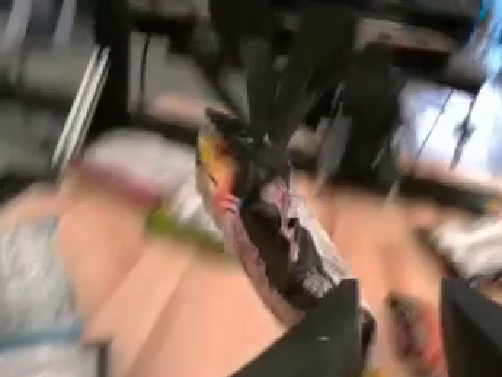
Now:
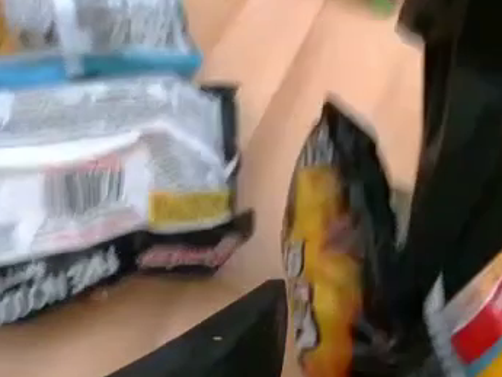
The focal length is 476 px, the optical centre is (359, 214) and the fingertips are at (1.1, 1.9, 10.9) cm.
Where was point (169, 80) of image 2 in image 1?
[53, 347]
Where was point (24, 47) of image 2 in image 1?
out of view
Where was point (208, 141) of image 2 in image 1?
out of view
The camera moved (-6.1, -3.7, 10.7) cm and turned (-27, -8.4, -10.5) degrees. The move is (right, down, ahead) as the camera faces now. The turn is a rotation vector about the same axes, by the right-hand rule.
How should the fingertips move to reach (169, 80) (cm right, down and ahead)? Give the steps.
Match in image 1: (53, 347)
Lens distortion: small, but there's too little parallax to triangulate reliably
Estimated depth ≈ 23.2 cm
Right of the camera = (x - centre x) × depth / focal length = (169 - 359) × 23.2 / 476 = -9.3 cm
Down from the camera = (y - centre y) × depth / focal length = (80 - 214) × 23.2 / 476 = -6.5 cm
Offset = (right, down, depth) - fingertips = (-9.3, -6.5, 23.2) - (1.1, 1.9, 10.9) = (-10.4, -8.4, 12.3) cm
Would the fingertips close on that exact spot? no
